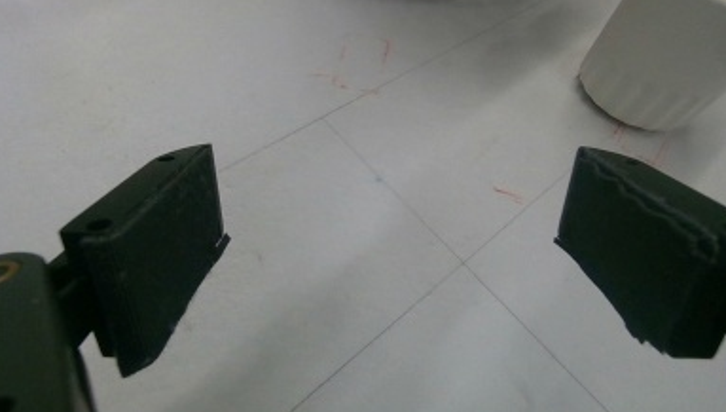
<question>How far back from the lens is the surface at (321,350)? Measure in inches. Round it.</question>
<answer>It's 5 inches away.</answer>
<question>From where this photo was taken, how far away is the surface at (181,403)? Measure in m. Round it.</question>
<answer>I'd estimate 0.13 metres.</answer>
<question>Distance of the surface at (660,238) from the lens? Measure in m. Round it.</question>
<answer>It's roughly 0.07 metres from the lens.</answer>
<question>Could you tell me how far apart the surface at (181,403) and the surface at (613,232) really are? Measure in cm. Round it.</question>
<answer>13 centimetres or so.</answer>
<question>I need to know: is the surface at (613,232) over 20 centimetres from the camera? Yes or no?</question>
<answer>No.</answer>
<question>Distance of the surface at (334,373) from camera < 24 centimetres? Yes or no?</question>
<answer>Yes.</answer>
